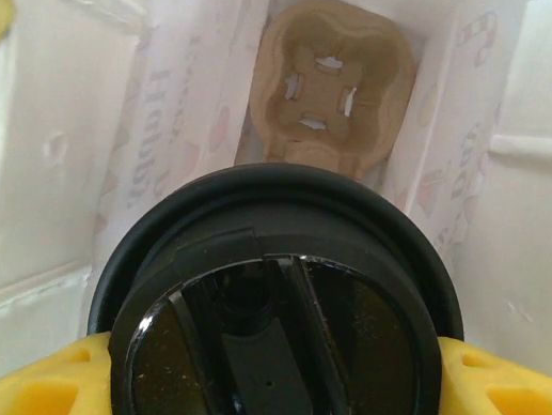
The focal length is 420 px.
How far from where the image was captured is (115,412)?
0.257 ft

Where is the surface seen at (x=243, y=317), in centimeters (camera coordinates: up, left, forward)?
(-2.2, 0.6, 8.2)

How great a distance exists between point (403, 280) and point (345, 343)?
0.67 inches

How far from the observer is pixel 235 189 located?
0.10m

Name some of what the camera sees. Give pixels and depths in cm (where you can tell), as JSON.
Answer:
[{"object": "coffee cup", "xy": [274, 344], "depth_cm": 8.2}, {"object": "cup carrier", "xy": [331, 94]}]

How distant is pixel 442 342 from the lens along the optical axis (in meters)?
0.09

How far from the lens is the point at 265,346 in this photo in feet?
0.27

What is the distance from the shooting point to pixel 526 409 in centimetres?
7.1

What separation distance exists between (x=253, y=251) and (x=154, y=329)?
0.02 metres

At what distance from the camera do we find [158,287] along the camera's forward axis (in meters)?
0.08

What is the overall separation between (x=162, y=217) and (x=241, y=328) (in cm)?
3.1

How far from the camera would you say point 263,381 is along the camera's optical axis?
3.27 inches

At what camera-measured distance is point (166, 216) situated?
95 millimetres

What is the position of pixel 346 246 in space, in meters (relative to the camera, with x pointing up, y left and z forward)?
(-0.007, -0.013, 0.079)

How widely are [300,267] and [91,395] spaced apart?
4.1 cm

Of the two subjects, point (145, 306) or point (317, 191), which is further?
point (317, 191)
